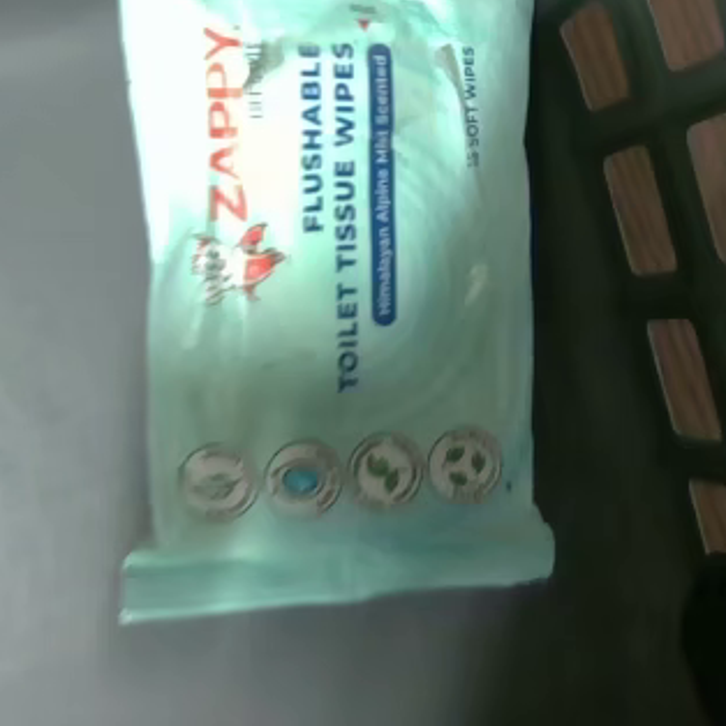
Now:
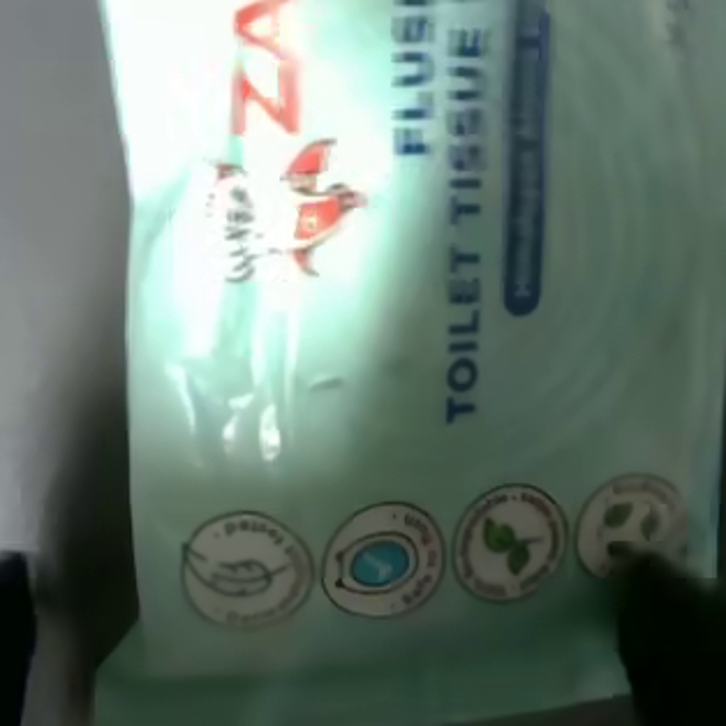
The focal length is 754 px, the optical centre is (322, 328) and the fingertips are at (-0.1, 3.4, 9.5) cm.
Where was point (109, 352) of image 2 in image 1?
[138, 362]
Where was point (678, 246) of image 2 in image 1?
[488, 286]
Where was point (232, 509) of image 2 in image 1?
[208, 443]
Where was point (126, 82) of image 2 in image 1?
[149, 192]
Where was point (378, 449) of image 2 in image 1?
[297, 407]
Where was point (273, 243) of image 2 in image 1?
[233, 282]
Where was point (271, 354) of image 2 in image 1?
[232, 348]
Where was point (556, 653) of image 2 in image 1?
[421, 547]
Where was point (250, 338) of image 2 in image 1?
[219, 338]
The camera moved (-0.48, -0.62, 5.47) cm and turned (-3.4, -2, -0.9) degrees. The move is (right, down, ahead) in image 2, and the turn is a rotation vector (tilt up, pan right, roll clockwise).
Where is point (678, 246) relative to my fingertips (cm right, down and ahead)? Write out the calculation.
Same point in image 1: (488, 286)
Lens distortion: small
Corrected for the turn = (488, 286) rotated by (3.4, 2, 0.9) degrees = (518, 243)
Parallax in x = 518 - 678 = -160 px
Pixels from centre = 518 - 322 = 196 px
Depth = (focal length * move right - pixels from centre * move ahead) / parallax = (754 * (-0.48) - 196 * 5.47) / (-160) = (-361.92 - 1072.12) / (-160) = -1434.04 / (-160) = 9.0 cm
Right of the camera = (x - centre x) * depth / focal length = (678 - 322) * 9.0 / 754 = 4.2 cm
Down from the camera = (y - centre y) * depth / focal length = (246 - 328) * 9.0 / 754 = -1.0 cm
From the fingertips = (right, down, depth) - fingertips = (4.2, -1.0, 9.0) - (-0.1, 3.4, 9.5) = (4.3, -4.4, -0.5) cm
Is that point where the fingertips would close? no
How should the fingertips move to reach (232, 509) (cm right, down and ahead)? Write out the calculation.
Same point in image 1: (208, 443)
Lens distortion: small
Corrected for the turn = (208, 443) rotated by (3.4, 2, 0.9) degrees = (234, 396)
Parallax in y = 396 - 509 = -113 px
Pixels from centre = 396 - 328 = 68 px
Depth = (focal length * move down - pixels from centre * move ahead) / parallax = (754 * (-0.62) - 68 * 5.47) / (-113) = (-467.48 - 371.96) / (-113) = -839.44 / (-113) = 7.4 cm
Right of the camera = (x - centre x) * depth / focal length = (232 - 322) * 7.4 / 754 = -0.9 cm
Down from the camera = (y - centre y) * depth / focal length = (509 - 328) * 7.4 / 754 = 1.8 cm
From the fingertips = (right, down, depth) - fingertips = (-0.9, 1.8, 7.4) - (-0.1, 3.4, 9.5) = (-0.8, -1.6, -2.1) cm
Is that point where the fingertips would close? no
